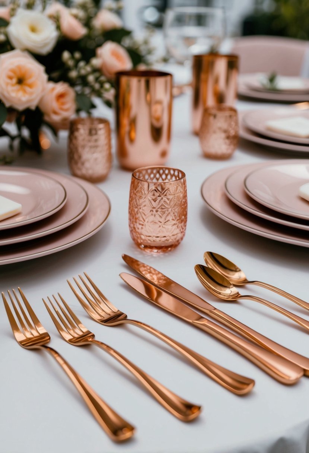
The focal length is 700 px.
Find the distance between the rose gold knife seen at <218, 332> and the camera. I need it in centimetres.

60.0 cm

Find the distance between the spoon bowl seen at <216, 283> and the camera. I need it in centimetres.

66.7 cm

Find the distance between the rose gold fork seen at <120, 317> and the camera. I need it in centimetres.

62.3 cm

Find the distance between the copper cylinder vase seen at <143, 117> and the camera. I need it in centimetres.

92.1 cm

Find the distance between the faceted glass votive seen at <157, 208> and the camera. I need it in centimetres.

70.2 cm

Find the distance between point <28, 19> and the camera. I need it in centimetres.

91.6 cm

